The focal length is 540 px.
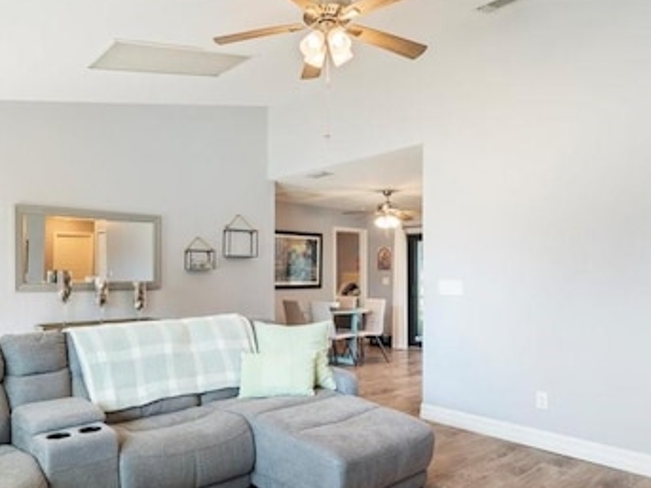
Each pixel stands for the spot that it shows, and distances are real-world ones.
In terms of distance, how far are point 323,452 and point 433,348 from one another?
2109 mm

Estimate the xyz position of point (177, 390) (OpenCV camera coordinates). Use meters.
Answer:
(-0.89, 0.88, 3.10)

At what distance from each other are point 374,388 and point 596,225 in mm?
2831

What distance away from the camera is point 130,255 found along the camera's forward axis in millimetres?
5040

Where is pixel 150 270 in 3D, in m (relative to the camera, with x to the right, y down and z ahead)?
(-1.73, 0.27, 5.15)

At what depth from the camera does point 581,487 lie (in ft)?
10.0

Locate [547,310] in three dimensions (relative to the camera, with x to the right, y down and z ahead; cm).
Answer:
(149, 46, 372)

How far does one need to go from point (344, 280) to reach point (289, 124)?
12.5 ft

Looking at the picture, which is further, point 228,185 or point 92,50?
point 228,185

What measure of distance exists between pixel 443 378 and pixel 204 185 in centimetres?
304

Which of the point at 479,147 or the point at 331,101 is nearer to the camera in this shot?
the point at 479,147

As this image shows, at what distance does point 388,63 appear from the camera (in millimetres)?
4680

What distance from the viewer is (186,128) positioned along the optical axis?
17.9 ft

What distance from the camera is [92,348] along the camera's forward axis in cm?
288

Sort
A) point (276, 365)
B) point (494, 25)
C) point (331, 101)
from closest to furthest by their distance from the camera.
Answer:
1. point (276, 365)
2. point (494, 25)
3. point (331, 101)

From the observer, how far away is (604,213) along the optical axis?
3.51 m

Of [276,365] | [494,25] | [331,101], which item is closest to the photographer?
[276,365]

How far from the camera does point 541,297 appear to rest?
3755 millimetres

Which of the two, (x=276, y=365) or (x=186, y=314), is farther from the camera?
(x=186, y=314)

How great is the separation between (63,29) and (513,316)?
3487mm

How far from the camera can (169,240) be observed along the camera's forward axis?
5.31 meters

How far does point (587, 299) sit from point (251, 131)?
3.73m

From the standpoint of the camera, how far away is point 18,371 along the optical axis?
2596 mm
